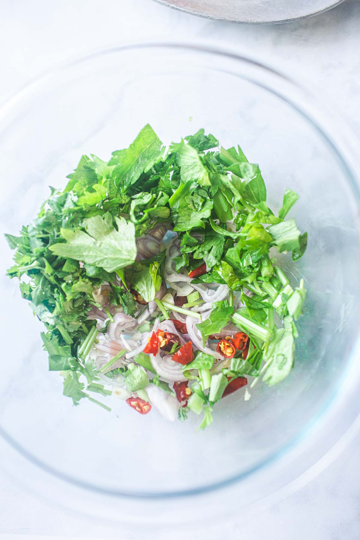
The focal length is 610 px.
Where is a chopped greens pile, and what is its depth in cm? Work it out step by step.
Position in the image: (129, 277)
Edges: (25, 226), (297, 334)
Apparent span = √((297 - 25)² + (334 - 226)²) = 293 px
Physical span ≈ 16.0 cm
Distance = focal length × physical span / apparent span = 610 × 16.0 / 293 = 33.3 cm
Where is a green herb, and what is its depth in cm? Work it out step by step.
Position in the image: (214, 322)
Edges: (201, 334), (231, 307)
Apparent span = √((231 - 201)² + (334 - 307)²) = 40 px
Physical span ≈ 2.2 cm
Distance = focal length × physical span / apparent span = 610 × 2.2 / 40 = 33.5 cm
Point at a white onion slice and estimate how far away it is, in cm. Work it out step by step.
Position in the image: (199, 338)
Edges: (186, 317), (214, 357)
Apparent span = √((214 - 186)² + (357 - 317)²) = 49 px
Physical span ≈ 2.8 cm
Distance = focal length × physical span / apparent span = 610 × 2.8 / 49 = 34.9 cm
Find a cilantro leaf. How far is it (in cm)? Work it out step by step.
Position in the image: (99, 243)
Edges: (49, 246), (135, 243)
Apparent span = √((135 - 49)² + (246 - 243)²) = 86 px
Physical span ≈ 4.3 cm
Distance = focal length × physical span / apparent span = 610 × 4.3 / 86 = 30.5 cm
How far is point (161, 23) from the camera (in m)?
0.41
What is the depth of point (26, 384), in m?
0.38
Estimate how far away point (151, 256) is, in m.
0.35
